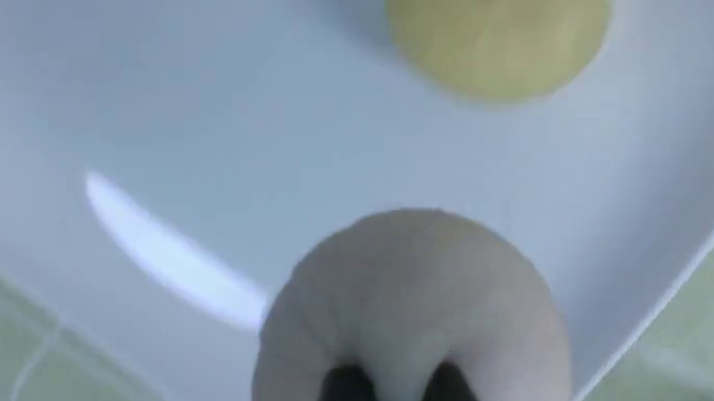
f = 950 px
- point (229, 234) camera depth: 296 millimetres
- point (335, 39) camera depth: 276 millimetres
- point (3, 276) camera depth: 338 millimetres
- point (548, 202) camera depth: 259 millimetres
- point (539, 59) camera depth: 224 millimetres
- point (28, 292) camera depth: 310 millimetres
